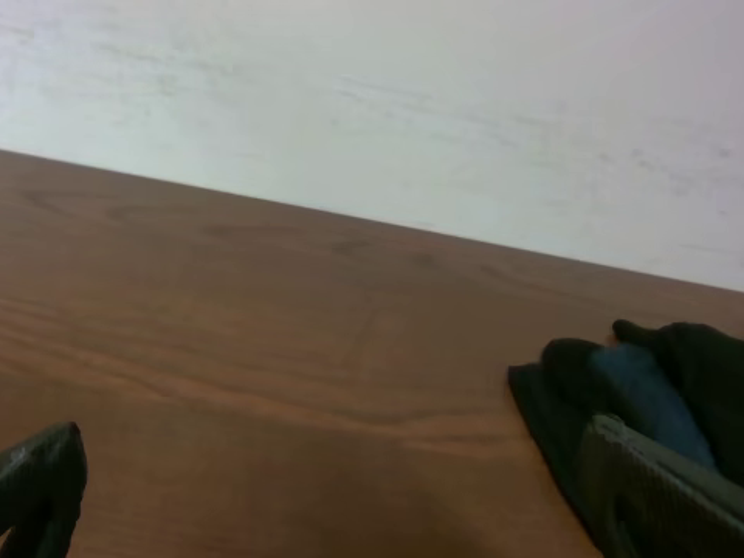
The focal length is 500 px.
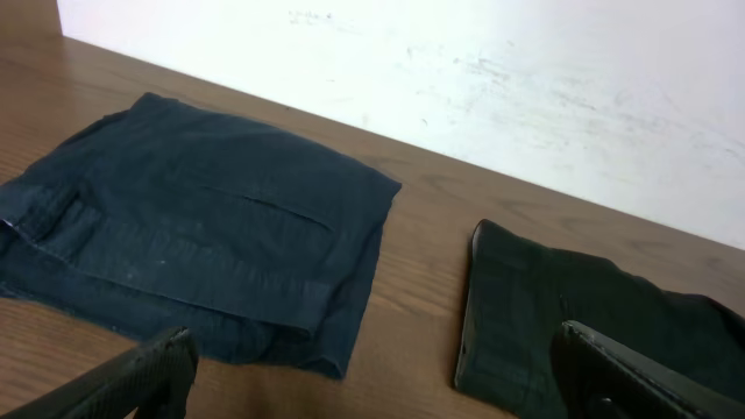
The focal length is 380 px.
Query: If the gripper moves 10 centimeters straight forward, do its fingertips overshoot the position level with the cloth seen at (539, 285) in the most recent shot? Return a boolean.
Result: False
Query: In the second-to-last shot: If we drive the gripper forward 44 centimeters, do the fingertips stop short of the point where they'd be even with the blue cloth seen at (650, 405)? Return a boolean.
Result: False
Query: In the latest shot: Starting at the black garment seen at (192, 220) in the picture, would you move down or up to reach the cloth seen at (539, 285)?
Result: Down
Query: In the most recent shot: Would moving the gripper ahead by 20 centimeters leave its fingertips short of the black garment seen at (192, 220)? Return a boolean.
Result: False
